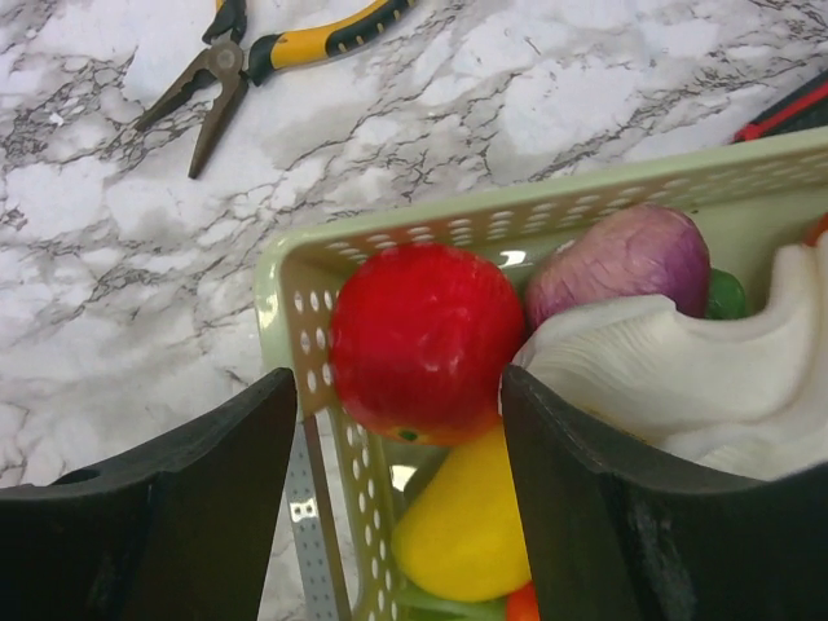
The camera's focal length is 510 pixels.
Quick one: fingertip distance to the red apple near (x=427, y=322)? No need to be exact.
3 cm.
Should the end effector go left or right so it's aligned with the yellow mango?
Right.
